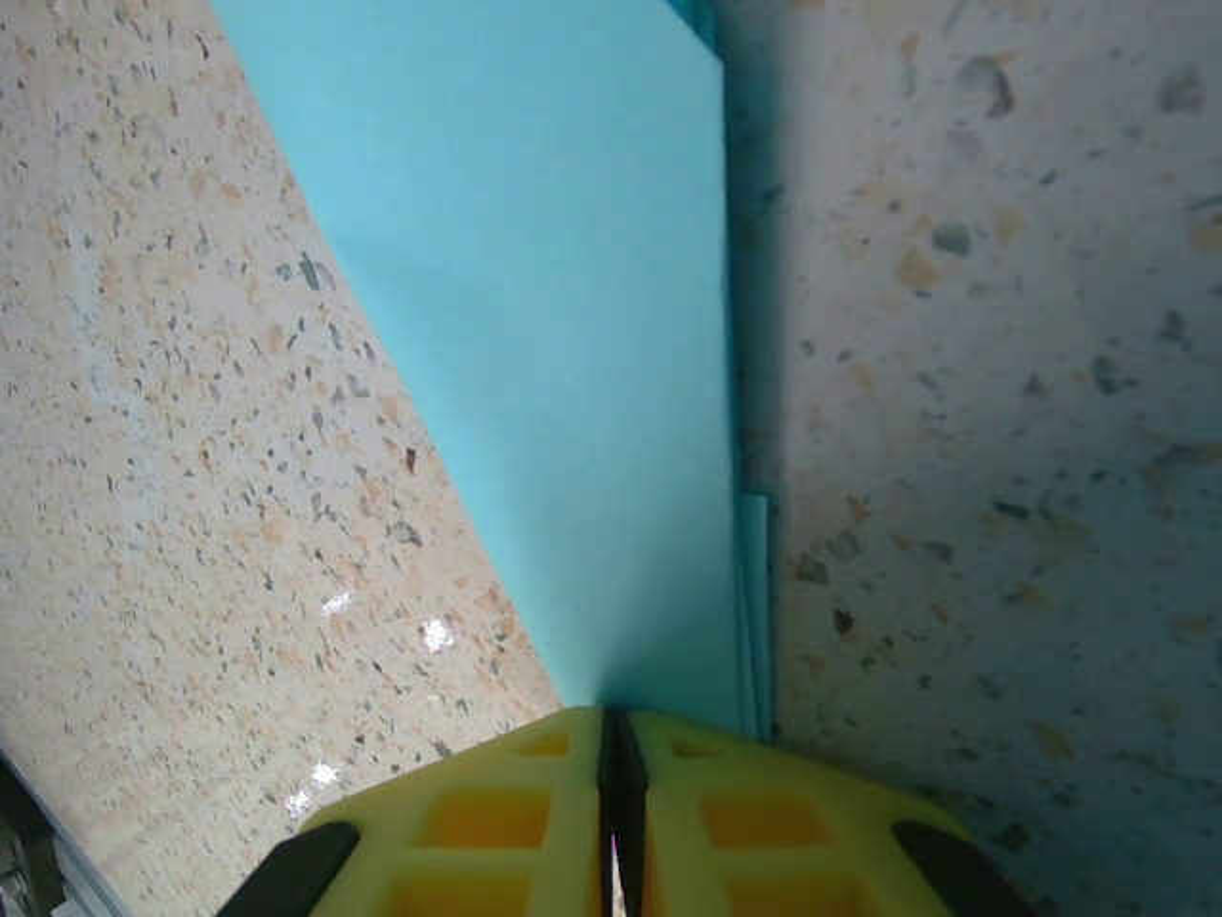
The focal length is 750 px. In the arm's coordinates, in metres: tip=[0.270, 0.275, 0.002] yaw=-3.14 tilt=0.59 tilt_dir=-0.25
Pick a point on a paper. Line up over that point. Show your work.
Paper: at (506, 163)
Where the gripper would land: (625, 743)
Error right in the image ≈ -0.009 m
Error up in the image ≈ 0.067 m
Image right, in the arm's axes = (cos(yaw), sin(yaw)) = (cos(-3.14), sin(-3.14)) = (-1.000, -0.002)
Image up, in the arm's axes = (-sin(yaw), cos(yaw)) = (0.002, -1.000)
Move = error right × image right + error up × image up = -0.009 × (-1.000, -0.002) + 0.067 × (0.002, -1.000) = (0.009, -0.067) m
Target = tip + move = (0.270, 0.275) + (0.009, -0.067) = (0.279, 0.208) m
Length of the move = √(0.009² + (-0.067)²) = 0.068 m
Lined up before moving (within 0.02 m)? 0.068 ≥ 0.02, so no
